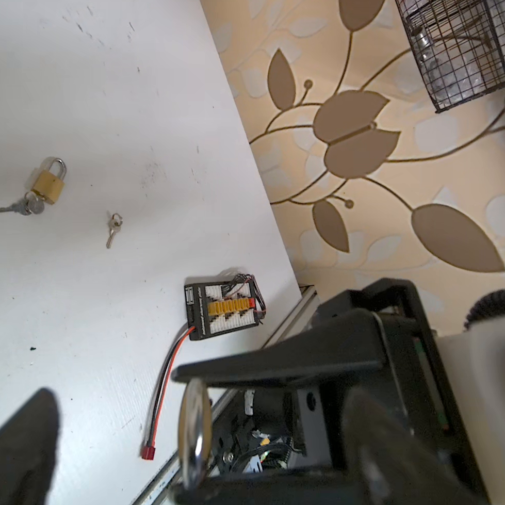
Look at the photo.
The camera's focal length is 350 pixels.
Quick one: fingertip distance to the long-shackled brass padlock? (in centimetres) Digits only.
30
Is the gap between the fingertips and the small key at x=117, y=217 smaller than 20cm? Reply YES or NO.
NO
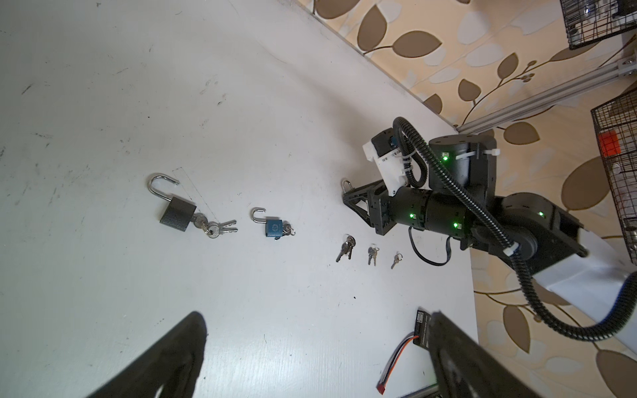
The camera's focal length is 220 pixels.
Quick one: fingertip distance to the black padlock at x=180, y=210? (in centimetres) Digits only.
24
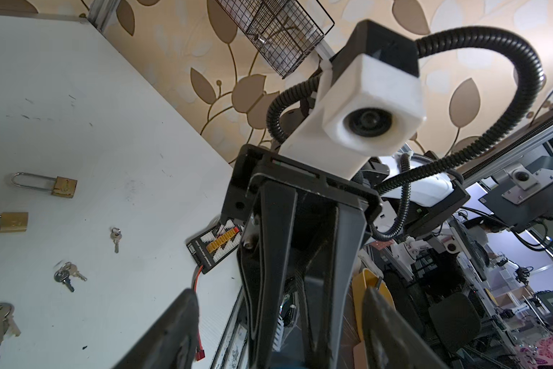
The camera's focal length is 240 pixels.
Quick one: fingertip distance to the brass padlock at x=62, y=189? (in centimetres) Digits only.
44
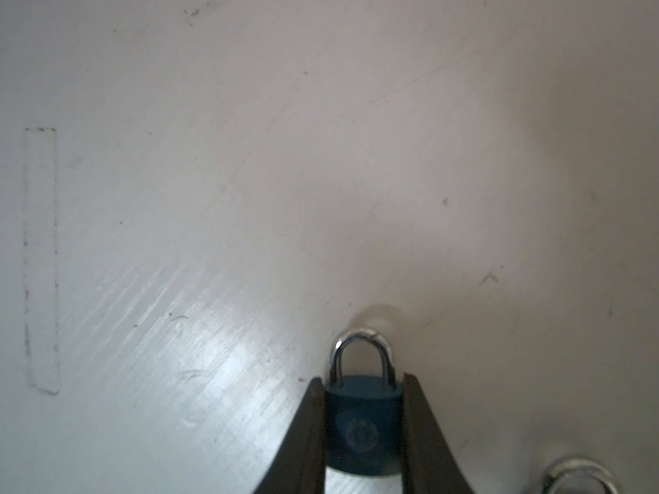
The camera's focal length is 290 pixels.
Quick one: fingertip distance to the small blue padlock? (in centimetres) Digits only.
1
